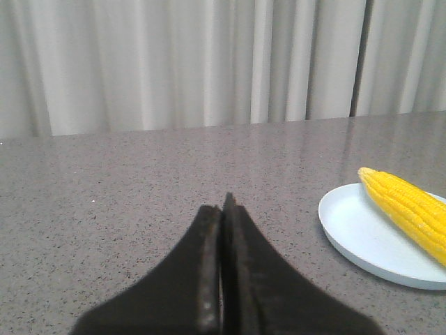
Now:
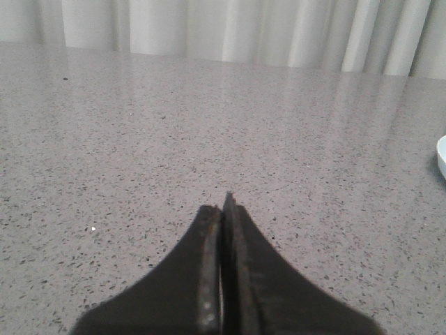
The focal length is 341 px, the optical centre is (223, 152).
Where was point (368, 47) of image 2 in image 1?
[269, 100]
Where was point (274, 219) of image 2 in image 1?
hidden
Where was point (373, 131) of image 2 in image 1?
[275, 193]
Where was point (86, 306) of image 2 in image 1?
out of view
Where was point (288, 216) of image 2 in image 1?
hidden
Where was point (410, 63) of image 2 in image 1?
[305, 108]
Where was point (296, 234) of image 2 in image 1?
hidden
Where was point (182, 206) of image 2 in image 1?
hidden
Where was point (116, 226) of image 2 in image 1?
out of view
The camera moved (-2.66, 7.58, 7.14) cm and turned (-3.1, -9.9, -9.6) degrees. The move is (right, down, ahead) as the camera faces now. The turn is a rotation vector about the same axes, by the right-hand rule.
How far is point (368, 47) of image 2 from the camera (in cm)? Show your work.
Match in image 1: (269, 100)
Lens distortion: small
Without the rotation = (269, 100) rotated by (3.1, 9.9, 9.6) degrees = (342, 92)
Shift in y = 92 − 47 = 45 px
Pixels from centre = 92 − 152 = -60 px
Depth = (focal length × move down − pixels from centre × move ahead) / shift = (341 × 7.58 − (-60) × 7.14) / 45 = (2584.78 − (-428.4)) / 45 = 3013.18 / 45 = 67.0 cm
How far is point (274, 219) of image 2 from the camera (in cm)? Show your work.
Match in image 1: hidden, so can't triangulate
Depth by eye ≈ 23.8 cm
